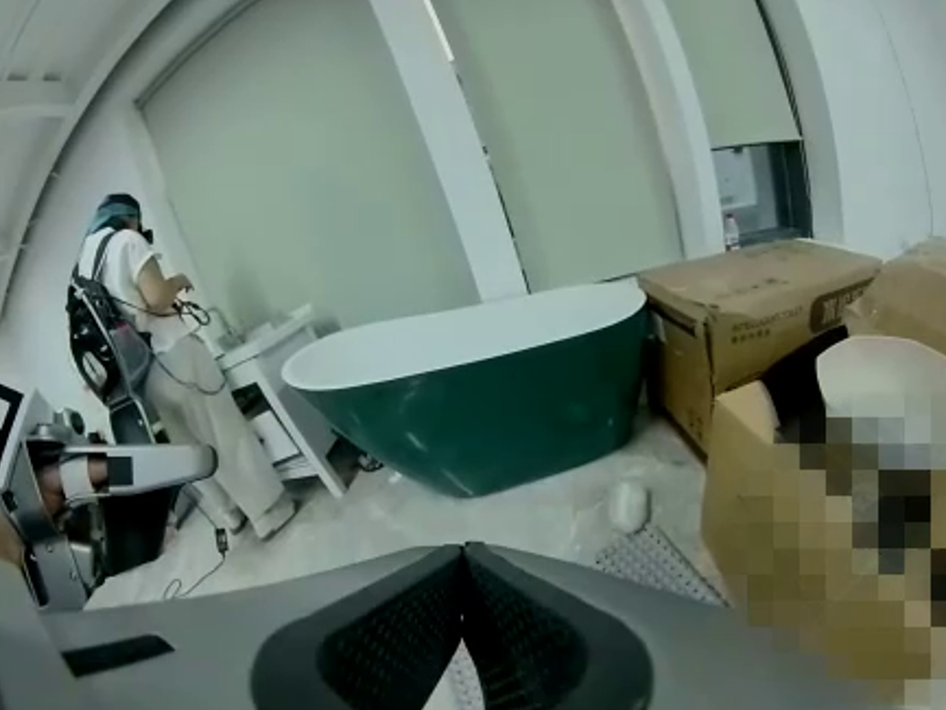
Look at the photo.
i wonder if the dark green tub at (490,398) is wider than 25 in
Yes
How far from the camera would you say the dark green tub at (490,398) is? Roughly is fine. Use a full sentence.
From the viewpoint of this photo, the dark green tub at (490,398) is 36 in away.
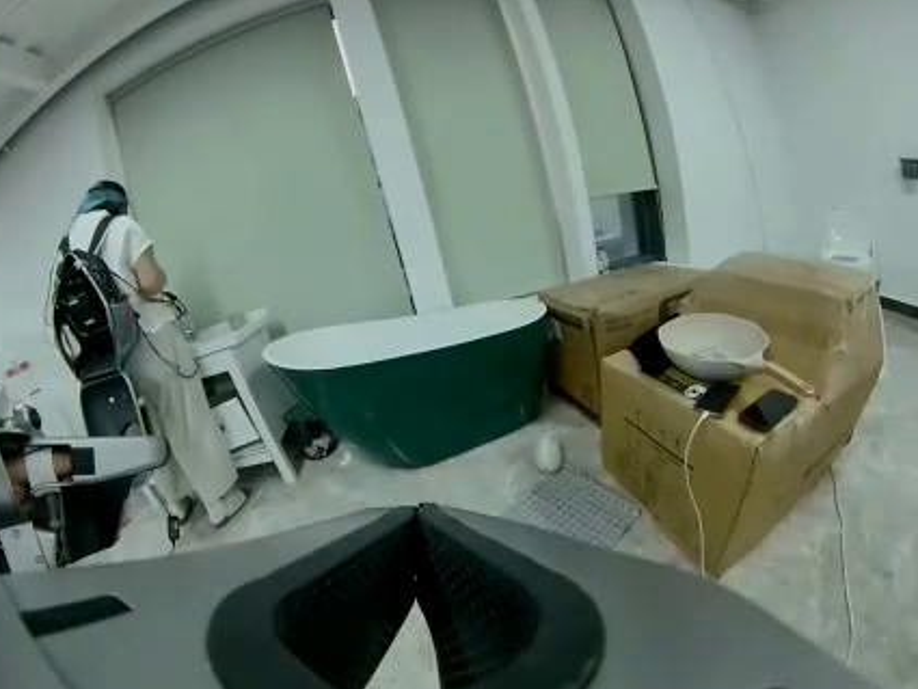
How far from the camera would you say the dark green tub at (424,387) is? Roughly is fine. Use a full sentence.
From the viewpoint of this photo, the dark green tub at (424,387) is 48 in away.
